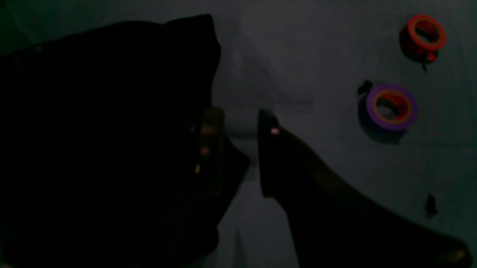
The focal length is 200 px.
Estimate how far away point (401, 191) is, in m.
0.204
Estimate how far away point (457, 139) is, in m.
0.217
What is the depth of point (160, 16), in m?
0.242
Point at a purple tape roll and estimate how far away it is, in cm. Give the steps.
Position in the image: (388, 89)
Endpoints: (366, 107), (417, 107)
Span in the image = 417 - 366 = 51 px
Physical span: about 5.3 cm
Depth = focal length * physical span / span in the image = 200 * 5.3 / 51 = 20.8 cm
